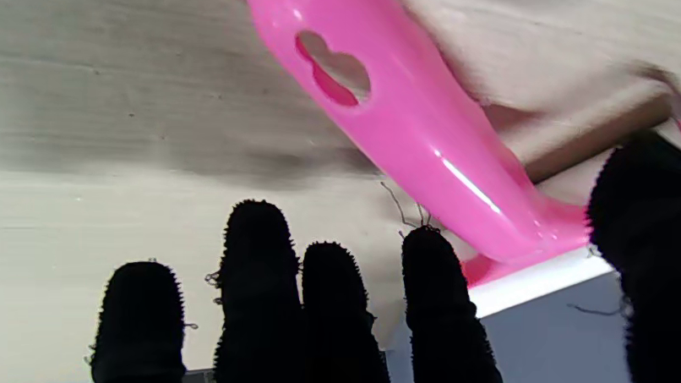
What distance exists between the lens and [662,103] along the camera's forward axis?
0.151 metres

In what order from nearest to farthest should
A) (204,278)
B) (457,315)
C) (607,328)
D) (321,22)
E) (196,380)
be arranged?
(321,22) < (457,315) < (204,278) < (607,328) < (196,380)

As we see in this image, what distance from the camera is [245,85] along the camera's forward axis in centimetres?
12.4

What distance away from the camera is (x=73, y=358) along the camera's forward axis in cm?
32.8

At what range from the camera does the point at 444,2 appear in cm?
10.8

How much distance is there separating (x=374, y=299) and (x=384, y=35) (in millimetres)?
237

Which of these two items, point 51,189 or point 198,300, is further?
point 198,300

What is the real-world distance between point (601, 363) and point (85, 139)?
284 millimetres

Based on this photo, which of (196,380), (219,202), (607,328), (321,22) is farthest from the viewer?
(196,380)

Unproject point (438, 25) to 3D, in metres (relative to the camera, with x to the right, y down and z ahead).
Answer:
(0.024, -0.040, 0.114)

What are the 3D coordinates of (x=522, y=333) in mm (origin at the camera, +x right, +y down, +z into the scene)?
(110, 86, 261)

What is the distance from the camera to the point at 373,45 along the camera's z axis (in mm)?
98

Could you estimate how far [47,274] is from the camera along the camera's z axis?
0.669ft

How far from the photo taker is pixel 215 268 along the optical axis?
0.735 feet

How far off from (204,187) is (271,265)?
0.203 feet

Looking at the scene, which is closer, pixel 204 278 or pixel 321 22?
pixel 321 22

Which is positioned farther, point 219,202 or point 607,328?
point 607,328

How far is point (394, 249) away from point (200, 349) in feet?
0.656

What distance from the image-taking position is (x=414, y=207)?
19.7 centimetres

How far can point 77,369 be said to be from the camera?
13.83 inches

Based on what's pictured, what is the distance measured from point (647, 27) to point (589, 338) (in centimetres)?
21.0

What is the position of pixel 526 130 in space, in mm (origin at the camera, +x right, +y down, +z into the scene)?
(65, -21, 157)

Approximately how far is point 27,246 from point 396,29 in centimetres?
15.9
